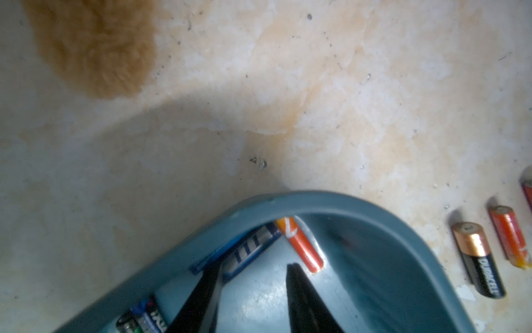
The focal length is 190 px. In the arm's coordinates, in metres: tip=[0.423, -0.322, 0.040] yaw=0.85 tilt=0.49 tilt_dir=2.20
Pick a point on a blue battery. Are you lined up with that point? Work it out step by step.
Blue battery: at (253, 248)
Spot straight below the gripper: (257, 260)
Error right in the picture ≈ -0.002 m
Error up in the picture ≈ 0.007 m
Picture right, in the arm's axes = (cos(yaw), sin(yaw)) = (cos(0.85), sin(0.85)) = (0.660, 0.751)
Picture up, in the arm's axes = (-sin(yaw), cos(yaw)) = (-0.751, 0.660)
Move = error right × picture right + error up × picture up = -0.002 × (0.660, 0.751) + 0.007 × (-0.751, 0.660) = (-0.007, 0.003) m
Goal = tip + move = (0.423, -0.322) + (-0.007, 0.003) = (0.416, -0.319) m
Distance to move = √((-0.007)² + 0.003²) = 0.008 m
Lined up (within 0.02 m)? 0.008 < 0.02, so yes
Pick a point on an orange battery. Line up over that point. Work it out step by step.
Orange battery: at (300, 246)
Spot straight below the gripper: (257, 260)
Error right in the picture ≈ 0.025 m
Error up in the picture ≈ 0.006 m
Picture right, in the arm's axes = (cos(yaw), sin(yaw)) = (cos(0.85), sin(0.85)) = (0.660, 0.751)
Picture up, in the arm's axes = (-sin(yaw), cos(yaw)) = (-0.751, 0.660)
Move = error right × picture right + error up × picture up = 0.025 × (0.660, 0.751) + 0.006 × (-0.751, 0.660) = (0.012, 0.023) m
Goal = tip + move = (0.423, -0.322) + (0.012, 0.023) = (0.435, -0.299) m
Distance to move = √(0.012² + 0.023²) = 0.026 m
Already lined up (within 0.02 m)? 0.026 ≥ 0.02, so no
